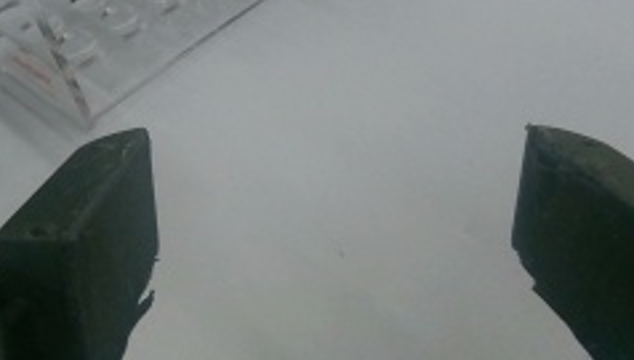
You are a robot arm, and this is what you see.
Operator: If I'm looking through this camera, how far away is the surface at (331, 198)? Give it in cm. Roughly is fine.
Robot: 22 cm
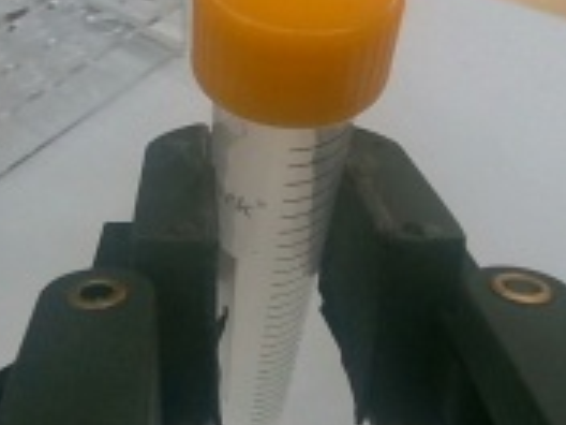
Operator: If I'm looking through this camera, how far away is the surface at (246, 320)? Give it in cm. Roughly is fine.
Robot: 10 cm
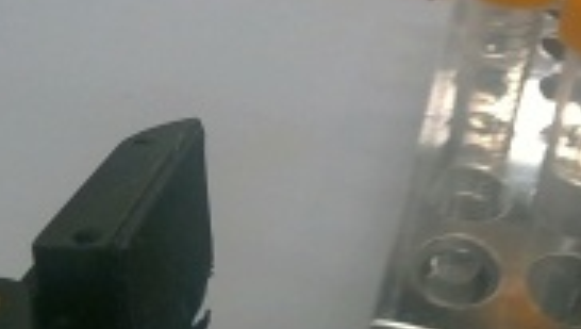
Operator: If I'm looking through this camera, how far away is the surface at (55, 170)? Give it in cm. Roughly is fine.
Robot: 28 cm
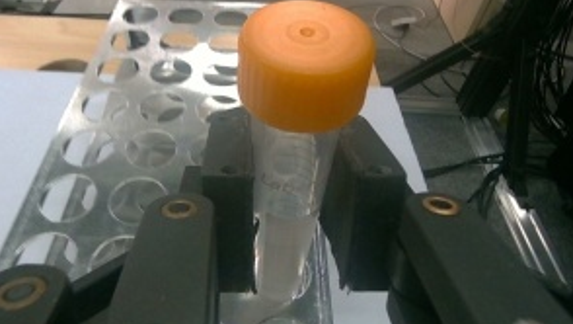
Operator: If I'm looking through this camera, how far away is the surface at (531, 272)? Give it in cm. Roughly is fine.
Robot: 6 cm
